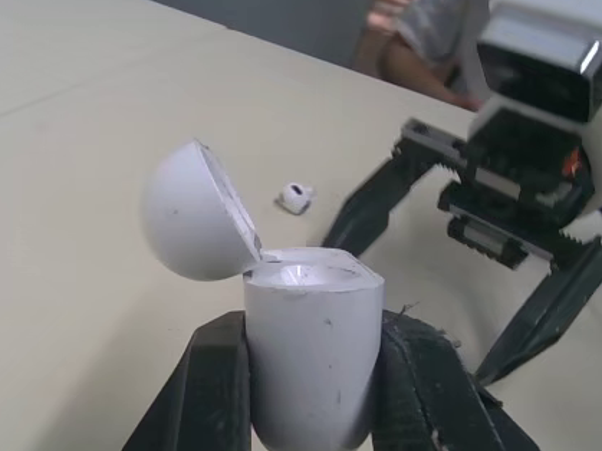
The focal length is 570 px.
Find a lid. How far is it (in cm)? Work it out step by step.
Position in the image: (196, 213)
Edge pixels: (161, 161), (224, 277)
Apparent size = √((224 − 161)² + (277 − 161)²) = 132 px
True size ≈ 2.0 cm
Depth = focal length × true size / apparent size = 570 × 2.0 / 132 = 8.6 cm
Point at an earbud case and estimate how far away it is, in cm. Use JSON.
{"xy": [311, 371], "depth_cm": 7.5}
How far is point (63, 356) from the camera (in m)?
0.200
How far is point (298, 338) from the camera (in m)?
0.075
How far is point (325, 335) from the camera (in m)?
0.074
